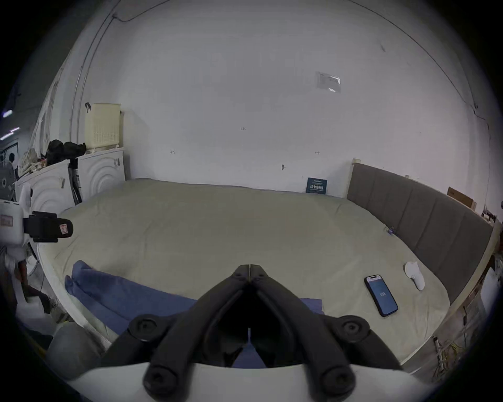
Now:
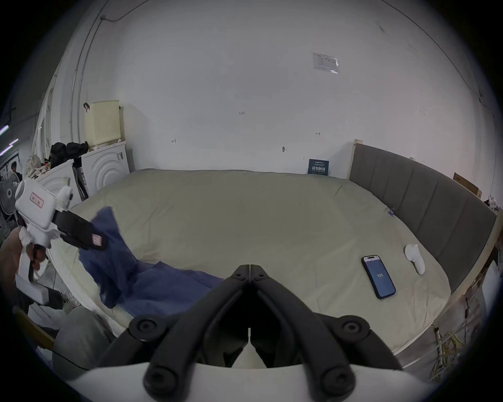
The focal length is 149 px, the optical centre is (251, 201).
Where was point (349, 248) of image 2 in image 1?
[351, 268]
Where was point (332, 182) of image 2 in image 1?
[330, 202]
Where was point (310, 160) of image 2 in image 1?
[309, 179]
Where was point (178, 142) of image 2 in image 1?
[177, 154]
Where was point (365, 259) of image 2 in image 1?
[368, 279]
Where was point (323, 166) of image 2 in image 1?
[322, 185]
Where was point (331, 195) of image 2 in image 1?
[330, 214]
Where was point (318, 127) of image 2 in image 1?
[318, 146]
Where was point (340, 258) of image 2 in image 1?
[344, 278]
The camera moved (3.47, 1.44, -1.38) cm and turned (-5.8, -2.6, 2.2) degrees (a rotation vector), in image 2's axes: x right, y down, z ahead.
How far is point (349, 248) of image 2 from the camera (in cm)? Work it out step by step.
Same point in image 1: (351, 268)
Lens distortion: too large to triangulate
Depth by eye ≈ 40.0 cm
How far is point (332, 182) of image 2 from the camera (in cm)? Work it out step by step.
Same point in image 1: (330, 202)
Lens distortion: too large to triangulate
Depth by eye ≈ 94.8 cm
